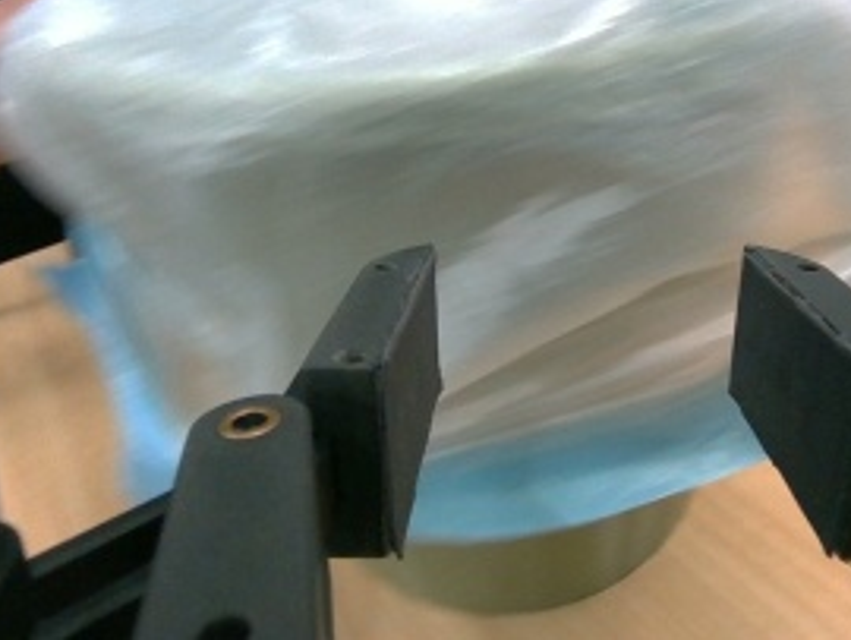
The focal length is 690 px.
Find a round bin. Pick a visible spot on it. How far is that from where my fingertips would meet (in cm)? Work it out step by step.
Where the fingertips would meet: pixel (582, 300), depth ≈ 11.2 cm
Round bin: pixel (546, 572), depth ≈ 22.3 cm
Forward = object depth - fingertip depth = 22.3 - 11.2 = 11.1 cm
Right of the fingertips ≈ -0.3 cm
Down from the fingertips ≈ 9.5 cm
Total distance = √(forward² + right² + down²) = √(11.1² + (-0.3)² + 9.5²) = 14.6 cm
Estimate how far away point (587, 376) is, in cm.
15.5
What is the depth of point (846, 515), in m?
0.074
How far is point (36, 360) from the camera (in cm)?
38.0
